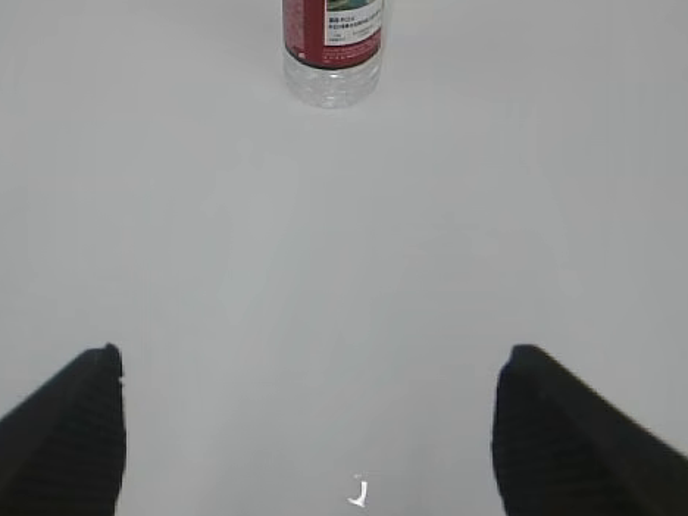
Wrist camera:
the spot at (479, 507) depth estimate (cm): 32.7
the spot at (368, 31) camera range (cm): 41.9
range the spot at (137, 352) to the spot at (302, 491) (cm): 10.7
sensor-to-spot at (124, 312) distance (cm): 37.3
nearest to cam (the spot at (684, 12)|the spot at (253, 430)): spot at (253, 430)
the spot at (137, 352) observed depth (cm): 36.1
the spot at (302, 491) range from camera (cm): 32.7
